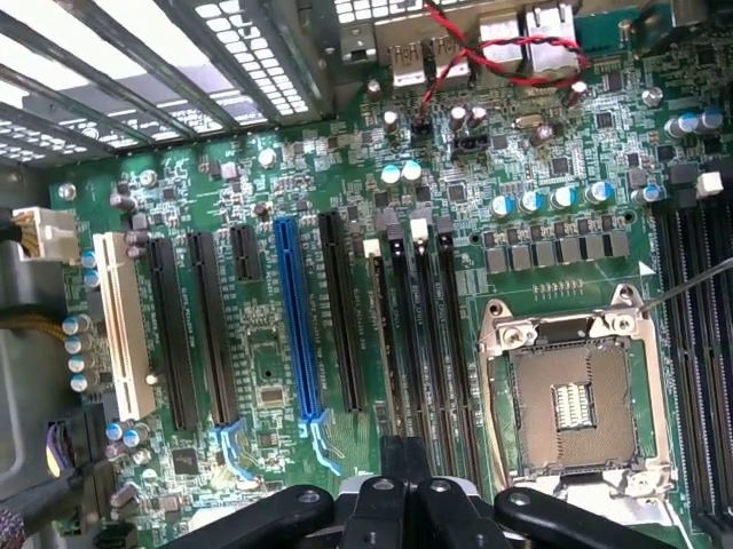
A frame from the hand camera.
1. Okay, the point at (50,103) versus the open CPU socket seen at (570,402): which one's closer to the camera? Use a full sentence.
Of the point at (50,103) and the open CPU socket seen at (570,402), nearest the camera position is the point at (50,103).
2. Report the depth value at the point at (212,119). Use a full sentence.
The z-distance from the camera to the point at (212,119) is 19.1 cm.
3. how far is the open CPU socket seen at (570,402) from the point at (138,106) in real life
Use a full sentence.
In the real scene, the point at (138,106) and the open CPU socket seen at (570,402) are separated by 21.5 cm, point to point.
4. Nearer to camera: the point at (138,106), or the point at (261,491)? Use a full sentence.
Measured from the camera, the closer of the point at (138,106) and the point at (261,491) is the point at (138,106).
